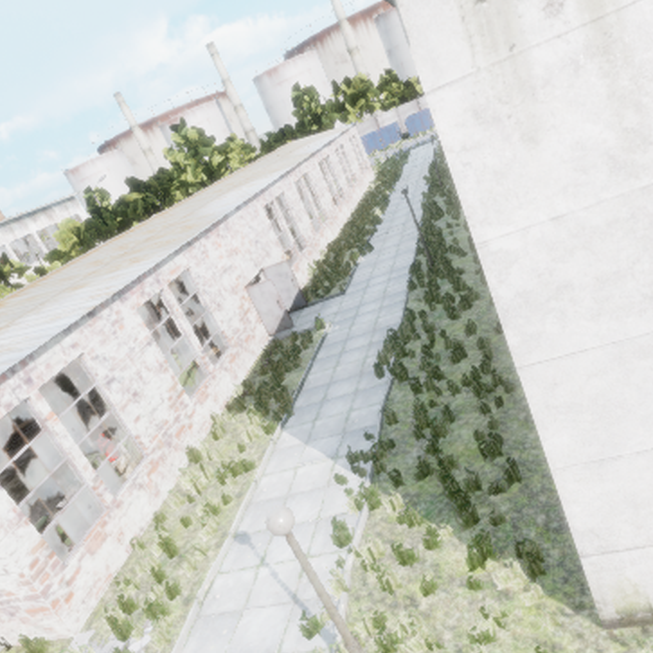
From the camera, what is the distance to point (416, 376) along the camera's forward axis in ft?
49.8

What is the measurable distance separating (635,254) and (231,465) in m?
11.5

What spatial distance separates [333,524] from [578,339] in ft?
22.4

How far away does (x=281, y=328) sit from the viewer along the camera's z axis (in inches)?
910

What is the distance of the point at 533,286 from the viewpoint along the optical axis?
5.38 m

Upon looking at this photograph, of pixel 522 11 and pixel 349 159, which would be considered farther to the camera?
pixel 349 159

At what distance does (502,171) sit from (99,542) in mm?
11670

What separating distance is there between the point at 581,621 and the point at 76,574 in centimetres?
969

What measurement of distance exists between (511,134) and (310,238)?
27099 millimetres

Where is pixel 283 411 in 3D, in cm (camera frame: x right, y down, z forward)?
(-120, 241, 1621)

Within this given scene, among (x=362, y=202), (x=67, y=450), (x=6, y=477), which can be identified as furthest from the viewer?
(x=362, y=202)

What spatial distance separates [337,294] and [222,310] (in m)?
5.88

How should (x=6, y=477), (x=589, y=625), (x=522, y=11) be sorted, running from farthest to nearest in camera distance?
(x=6, y=477) > (x=589, y=625) > (x=522, y=11)

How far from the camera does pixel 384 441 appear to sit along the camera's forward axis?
40.9 ft

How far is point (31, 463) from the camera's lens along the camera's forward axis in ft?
70.5

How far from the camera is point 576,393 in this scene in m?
5.73

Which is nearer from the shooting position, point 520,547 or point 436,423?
point 520,547

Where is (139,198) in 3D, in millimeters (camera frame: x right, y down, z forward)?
(-15536, -10565, 49078)

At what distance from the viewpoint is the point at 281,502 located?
12526 mm

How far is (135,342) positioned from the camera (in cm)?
1576

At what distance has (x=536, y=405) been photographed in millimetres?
5881

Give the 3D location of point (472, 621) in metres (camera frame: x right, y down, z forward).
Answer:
(2.06, 4.17, 7.89)

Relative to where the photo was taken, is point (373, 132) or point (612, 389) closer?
point (612, 389)
